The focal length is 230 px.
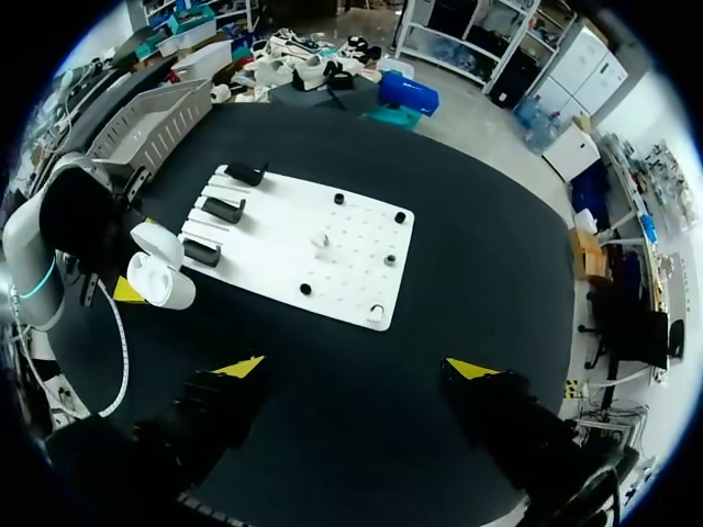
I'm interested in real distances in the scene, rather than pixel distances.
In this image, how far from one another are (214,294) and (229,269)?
0.04 metres

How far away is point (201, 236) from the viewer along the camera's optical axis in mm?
250

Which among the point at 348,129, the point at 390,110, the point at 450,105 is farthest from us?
the point at 450,105

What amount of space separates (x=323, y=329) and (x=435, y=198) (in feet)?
0.79

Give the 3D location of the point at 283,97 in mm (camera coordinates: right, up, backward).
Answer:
(-221, 548, -528)

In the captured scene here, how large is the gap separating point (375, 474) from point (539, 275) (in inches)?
15.74

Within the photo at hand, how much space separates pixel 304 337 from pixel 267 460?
0.557 ft

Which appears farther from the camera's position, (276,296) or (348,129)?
(348,129)

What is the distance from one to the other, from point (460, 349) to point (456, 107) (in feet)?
7.57

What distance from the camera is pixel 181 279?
0.354ft

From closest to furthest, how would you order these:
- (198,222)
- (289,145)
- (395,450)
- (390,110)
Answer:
1. (395,450)
2. (198,222)
3. (289,145)
4. (390,110)

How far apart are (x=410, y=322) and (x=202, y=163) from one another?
15.75 inches

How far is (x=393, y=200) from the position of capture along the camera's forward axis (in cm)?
30.3

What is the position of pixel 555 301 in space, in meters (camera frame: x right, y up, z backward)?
(0.360, -0.047, -0.303)

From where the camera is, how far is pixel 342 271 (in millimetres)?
261

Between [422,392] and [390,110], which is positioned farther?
[390,110]

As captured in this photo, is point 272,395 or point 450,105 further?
point 450,105

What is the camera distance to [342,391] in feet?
0.77

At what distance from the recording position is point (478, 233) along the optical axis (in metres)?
0.31

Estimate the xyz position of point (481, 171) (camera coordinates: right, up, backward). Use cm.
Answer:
(23.0, 19.1, -35.0)

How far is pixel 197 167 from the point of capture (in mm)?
285

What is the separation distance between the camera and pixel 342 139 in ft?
1.07

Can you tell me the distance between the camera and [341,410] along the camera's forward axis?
0.23 metres
